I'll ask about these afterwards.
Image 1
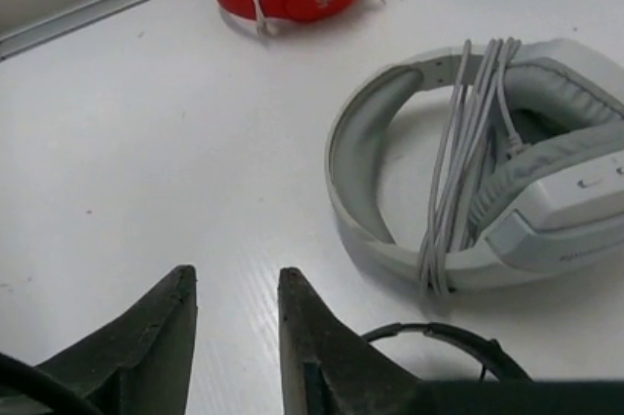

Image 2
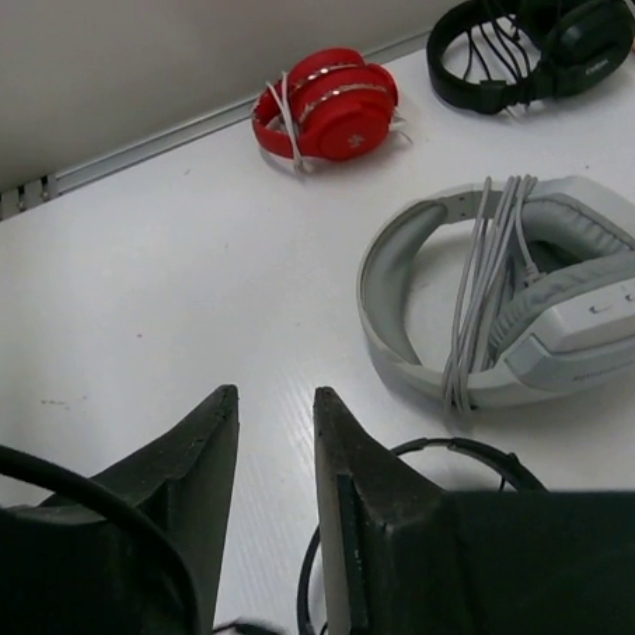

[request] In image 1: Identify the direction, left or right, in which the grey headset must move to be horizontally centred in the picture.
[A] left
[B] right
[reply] A
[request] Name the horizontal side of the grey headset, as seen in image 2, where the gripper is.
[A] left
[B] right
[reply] A
